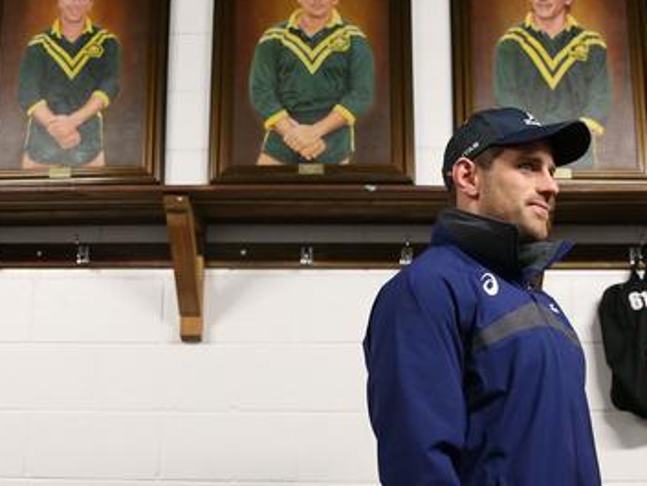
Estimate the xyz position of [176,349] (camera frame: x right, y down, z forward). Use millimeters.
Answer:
(-454, 329, 2522)

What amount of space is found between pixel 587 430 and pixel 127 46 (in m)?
1.98

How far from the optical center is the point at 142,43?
272 cm

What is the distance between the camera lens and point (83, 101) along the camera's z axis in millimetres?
2692

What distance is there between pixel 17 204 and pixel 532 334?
1675mm

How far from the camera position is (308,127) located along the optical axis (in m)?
2.63

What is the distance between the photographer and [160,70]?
2693 mm

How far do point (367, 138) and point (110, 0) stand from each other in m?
1.01

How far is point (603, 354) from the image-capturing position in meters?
2.48

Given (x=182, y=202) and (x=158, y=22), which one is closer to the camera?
(x=182, y=202)

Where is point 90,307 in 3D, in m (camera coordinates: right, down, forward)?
(-0.74, 0.20, 2.57)

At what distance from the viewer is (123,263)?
258 centimetres

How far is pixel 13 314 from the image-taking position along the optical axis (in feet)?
8.48

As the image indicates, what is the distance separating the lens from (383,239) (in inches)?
101

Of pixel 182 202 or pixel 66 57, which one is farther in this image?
pixel 66 57

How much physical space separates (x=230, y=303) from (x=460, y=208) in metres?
1.13

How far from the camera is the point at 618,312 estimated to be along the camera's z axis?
2441mm

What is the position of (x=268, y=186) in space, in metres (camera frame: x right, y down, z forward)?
(-0.16, -0.17, 2.40)

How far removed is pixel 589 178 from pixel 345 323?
890mm

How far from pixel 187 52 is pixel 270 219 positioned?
67 cm
